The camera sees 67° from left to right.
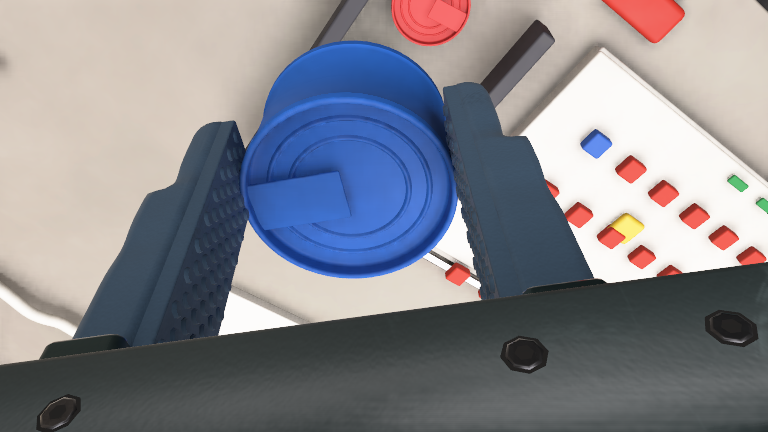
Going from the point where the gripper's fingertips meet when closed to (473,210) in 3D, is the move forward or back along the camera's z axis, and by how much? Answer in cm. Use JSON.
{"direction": "back", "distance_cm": 4.7}

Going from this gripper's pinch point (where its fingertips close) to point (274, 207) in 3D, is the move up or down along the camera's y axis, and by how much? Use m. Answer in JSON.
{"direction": "down", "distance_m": 0.018}

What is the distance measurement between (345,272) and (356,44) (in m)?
0.061

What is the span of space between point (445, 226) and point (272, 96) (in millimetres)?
57

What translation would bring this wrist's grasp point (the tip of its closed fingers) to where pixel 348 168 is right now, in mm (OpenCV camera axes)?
(1, 9, -9)

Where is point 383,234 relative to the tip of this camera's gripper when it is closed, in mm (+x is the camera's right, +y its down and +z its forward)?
(10, 25, 3)

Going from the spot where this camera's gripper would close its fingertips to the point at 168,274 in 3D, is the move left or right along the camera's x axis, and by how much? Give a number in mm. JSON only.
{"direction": "left", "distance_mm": 27}

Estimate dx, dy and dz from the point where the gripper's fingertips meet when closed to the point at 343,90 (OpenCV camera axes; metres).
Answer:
(0.001, -0.008, -0.019)

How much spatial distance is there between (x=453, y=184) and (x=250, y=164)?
0.049 meters

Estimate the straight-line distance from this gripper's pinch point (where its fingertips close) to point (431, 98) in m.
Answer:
0.025

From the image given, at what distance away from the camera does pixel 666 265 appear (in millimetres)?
554

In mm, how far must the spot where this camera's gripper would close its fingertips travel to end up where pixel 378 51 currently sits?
24

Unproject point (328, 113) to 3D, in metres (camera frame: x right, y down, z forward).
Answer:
(-0.013, -0.023, 0.133)

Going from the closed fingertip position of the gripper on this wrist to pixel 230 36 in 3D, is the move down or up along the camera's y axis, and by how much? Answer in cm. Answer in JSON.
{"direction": "up", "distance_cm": 11.6}

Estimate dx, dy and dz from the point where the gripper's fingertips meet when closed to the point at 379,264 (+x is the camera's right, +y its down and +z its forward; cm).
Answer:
(0.9, 3.4, 0.8)

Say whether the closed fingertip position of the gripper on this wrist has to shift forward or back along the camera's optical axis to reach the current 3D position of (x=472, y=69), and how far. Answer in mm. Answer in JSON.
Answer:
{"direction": "forward", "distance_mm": 305}

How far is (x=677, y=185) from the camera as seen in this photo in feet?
1.639

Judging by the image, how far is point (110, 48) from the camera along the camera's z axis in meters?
0.450

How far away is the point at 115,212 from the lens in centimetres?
54.4

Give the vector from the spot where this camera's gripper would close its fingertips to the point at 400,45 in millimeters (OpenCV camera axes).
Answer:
(23, -110, 294)
